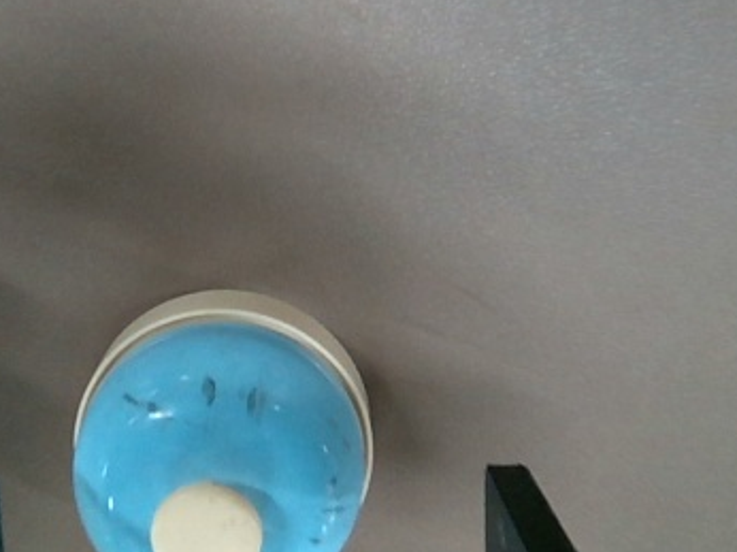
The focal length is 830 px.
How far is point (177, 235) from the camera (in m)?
0.18
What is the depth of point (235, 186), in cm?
17.8
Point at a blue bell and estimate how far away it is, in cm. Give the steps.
Location: (220, 450)
Edges: (73, 452), (371, 452)
Span in the image = 371 - 73 = 298 px
Real span ~ 5.8 cm
Depth = focal length * real span / span in the image = 830 * 5.8 / 298 = 16.2 cm
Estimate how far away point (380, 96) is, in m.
0.17
